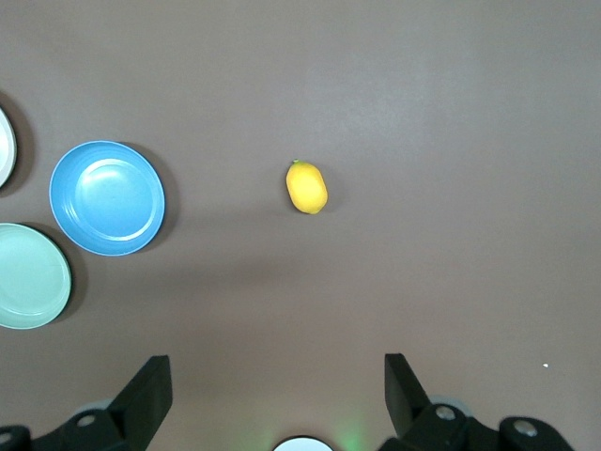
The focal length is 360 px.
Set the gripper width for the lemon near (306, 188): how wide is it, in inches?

2.4 in

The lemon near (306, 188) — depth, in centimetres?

57.6 cm

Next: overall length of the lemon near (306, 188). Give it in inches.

3.7 in

